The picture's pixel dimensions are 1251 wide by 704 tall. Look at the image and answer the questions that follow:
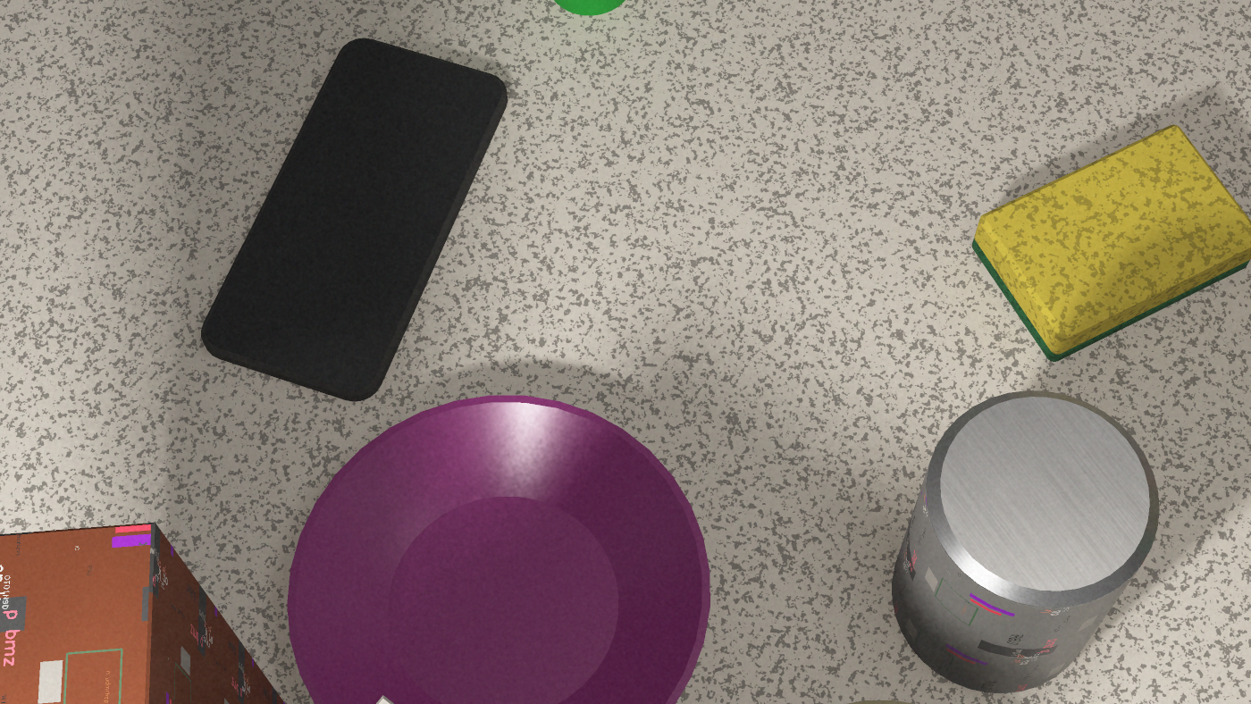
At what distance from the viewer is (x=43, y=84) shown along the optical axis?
31.48 inches

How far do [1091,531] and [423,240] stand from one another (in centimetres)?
29.9

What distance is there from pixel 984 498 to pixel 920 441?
0.13 meters

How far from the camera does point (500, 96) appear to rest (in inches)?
30.81

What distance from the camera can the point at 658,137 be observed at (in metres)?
0.78

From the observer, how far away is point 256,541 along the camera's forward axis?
70.9cm

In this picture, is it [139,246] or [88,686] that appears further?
[139,246]

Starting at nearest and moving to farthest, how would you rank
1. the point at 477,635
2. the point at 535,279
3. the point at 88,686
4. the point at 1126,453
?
1. the point at 88,686
2. the point at 1126,453
3. the point at 477,635
4. the point at 535,279

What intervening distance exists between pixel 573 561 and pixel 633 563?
0.91 inches

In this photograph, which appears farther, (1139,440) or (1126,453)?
(1139,440)

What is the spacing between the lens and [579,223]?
0.77 m

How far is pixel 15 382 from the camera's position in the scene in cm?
74.0

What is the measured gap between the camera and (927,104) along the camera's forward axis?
0.79 metres

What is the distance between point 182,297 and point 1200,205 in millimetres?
406

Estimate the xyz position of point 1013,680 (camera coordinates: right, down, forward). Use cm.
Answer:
(13.6, 11.5, 65.8)

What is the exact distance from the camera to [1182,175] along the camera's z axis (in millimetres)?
741

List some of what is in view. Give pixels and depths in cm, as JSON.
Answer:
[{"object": "can", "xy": [1022, 540], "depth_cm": 58.7}, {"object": "phone", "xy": [356, 220], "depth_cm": 75.9}]

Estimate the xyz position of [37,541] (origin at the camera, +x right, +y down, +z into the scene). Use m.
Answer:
(-0.151, 0.049, 0.482)
